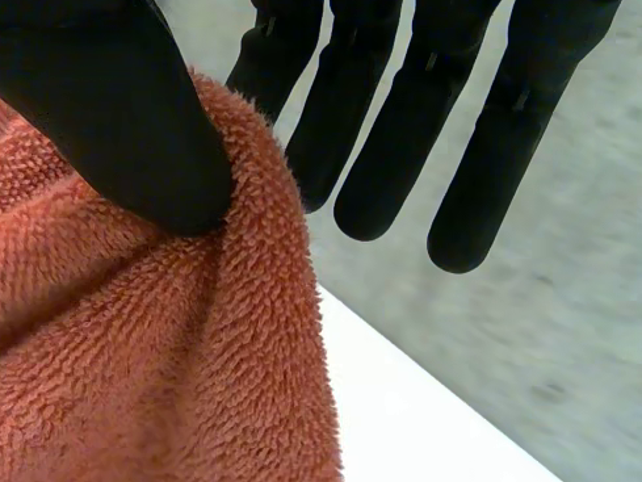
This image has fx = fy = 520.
From the lens, the spot at pixel [426, 284] is about 0.634 m away.
Relative to the camera, the spot at pixel [445, 403] sits at a depth of 0.596 m.
The 3D distance between the spot at pixel [629, 319] and the spot at pixel [357, 325] comes to 0.292 m.
Seen from the camera, the spot at pixel [357, 325] lies at a depth of 0.650 m.
Looking through the camera, the spot at pixel [577, 432] is about 0.558 m away.
The distance from the spot at pixel [513, 444] to the spot at pixel [420, 451] is 0.136 m.
